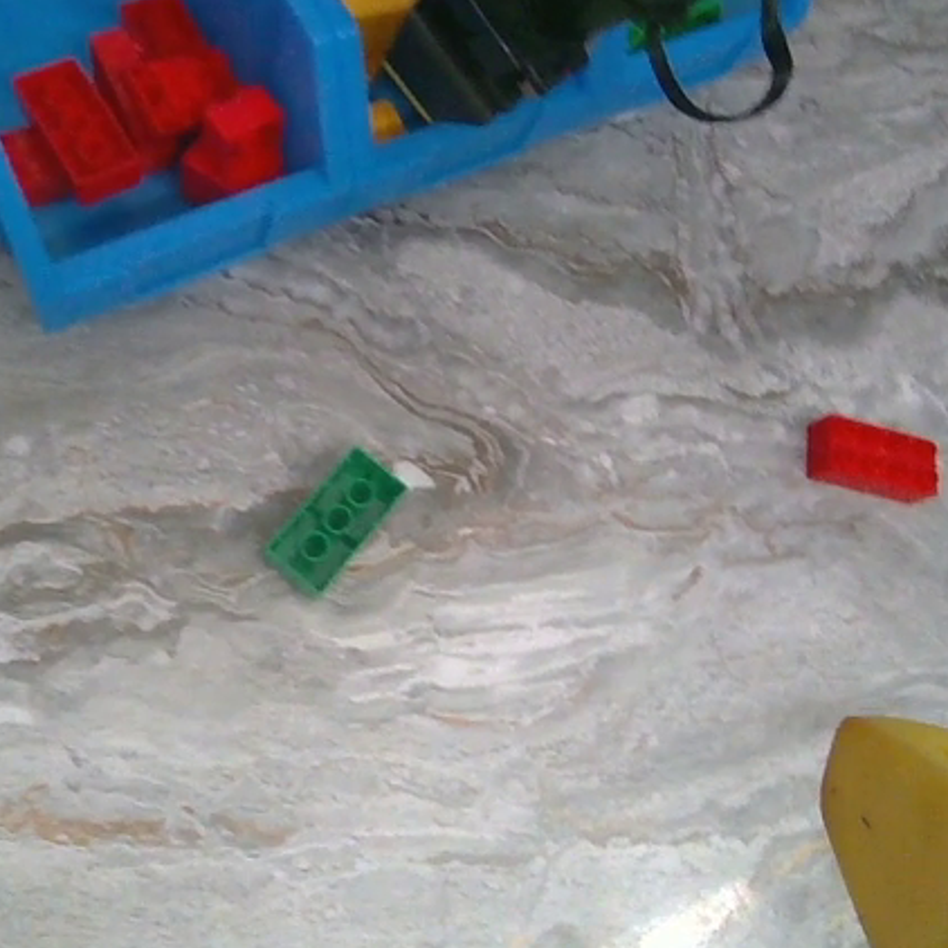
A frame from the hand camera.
**Putting the block at (358, 497) and the red studded plastic brick at (861, 457) in a lunchbox without changing their sideways order in the image, on which side does the block at (358, 497) end up: left or right?**
left

**If the red lego at (43, 180) is towed to the right on screen, is it being pulled toward the block at (358, 497)?**
yes

**In OpenGL-style texture coordinates with v = 0 at the bottom of the image, which has the greater v, the red studded plastic brick at (861, 457) or the red lego at (43, 180)?**
the red lego

**A graduated filter darkens the photo progressively toward its bottom edge. Which of the red lego at (43, 180) or the red studded plastic brick at (861, 457) gets darkened more?**
the red studded plastic brick

